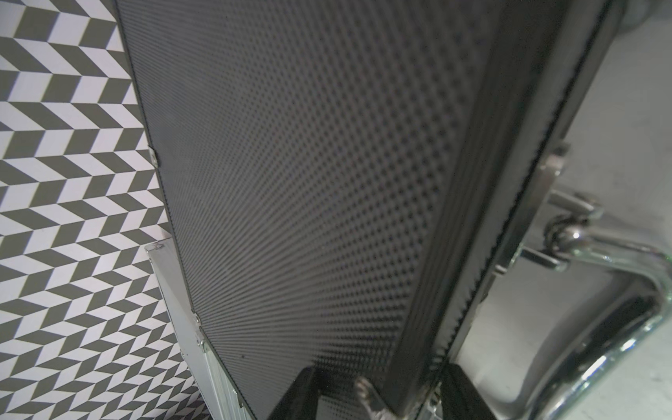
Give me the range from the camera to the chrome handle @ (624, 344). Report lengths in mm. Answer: Roughly 71 mm from the viewpoint.
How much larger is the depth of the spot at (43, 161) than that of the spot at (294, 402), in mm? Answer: by 223 mm
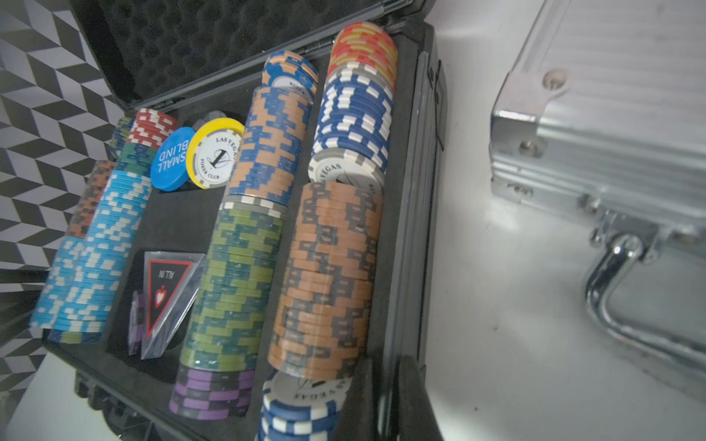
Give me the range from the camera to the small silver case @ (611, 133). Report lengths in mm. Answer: Roughly 73 mm from the viewpoint.
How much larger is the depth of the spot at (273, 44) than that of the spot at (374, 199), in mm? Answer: by 89 mm
